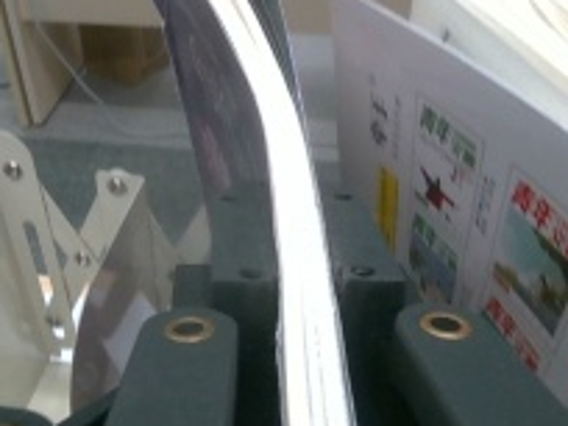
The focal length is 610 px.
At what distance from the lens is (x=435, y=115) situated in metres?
0.15

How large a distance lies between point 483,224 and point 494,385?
0.298 feet

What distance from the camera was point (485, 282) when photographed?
15.5cm

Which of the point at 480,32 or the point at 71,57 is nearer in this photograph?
the point at 480,32

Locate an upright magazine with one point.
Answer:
(249, 107)

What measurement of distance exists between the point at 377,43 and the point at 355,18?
10 millimetres

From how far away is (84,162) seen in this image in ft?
5.14

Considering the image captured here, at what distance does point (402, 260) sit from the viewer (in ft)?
0.65

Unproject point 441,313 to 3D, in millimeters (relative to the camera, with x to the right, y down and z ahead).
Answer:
(19, 12, 75)

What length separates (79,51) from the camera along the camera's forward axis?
6.018ft

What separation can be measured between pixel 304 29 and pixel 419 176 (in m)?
1.39

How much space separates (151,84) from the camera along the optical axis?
189.4cm

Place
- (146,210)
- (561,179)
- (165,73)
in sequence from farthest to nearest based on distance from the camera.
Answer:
(165,73) > (146,210) > (561,179)

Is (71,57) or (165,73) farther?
(165,73)

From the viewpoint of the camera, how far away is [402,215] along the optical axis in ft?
0.61

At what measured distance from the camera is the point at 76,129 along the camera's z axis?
1.68m

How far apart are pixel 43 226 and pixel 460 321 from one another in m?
0.26

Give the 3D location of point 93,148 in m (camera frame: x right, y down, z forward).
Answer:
(-0.525, -0.176, 1.619)

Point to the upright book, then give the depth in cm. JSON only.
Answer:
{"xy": [527, 260], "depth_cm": 13.6}
